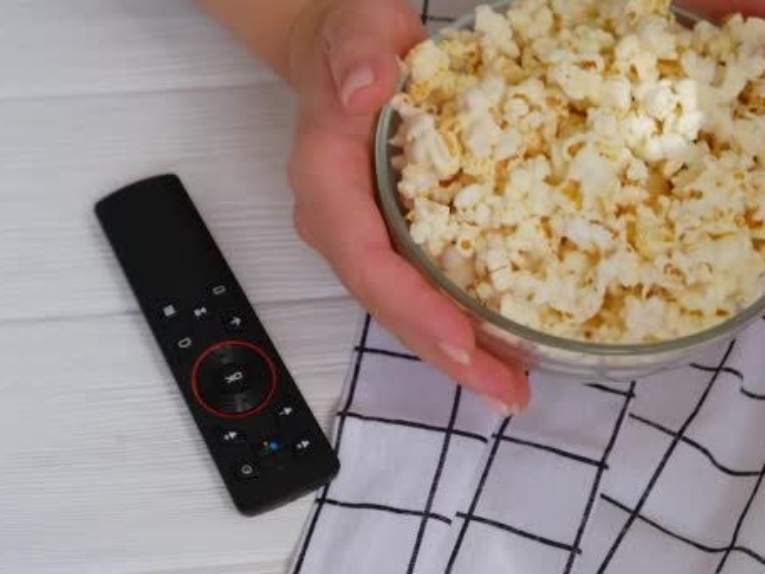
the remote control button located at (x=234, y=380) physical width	4 cm
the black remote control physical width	4 cm
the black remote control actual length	15 cm
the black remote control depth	74 cm
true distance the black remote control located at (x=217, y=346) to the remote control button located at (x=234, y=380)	2 cm
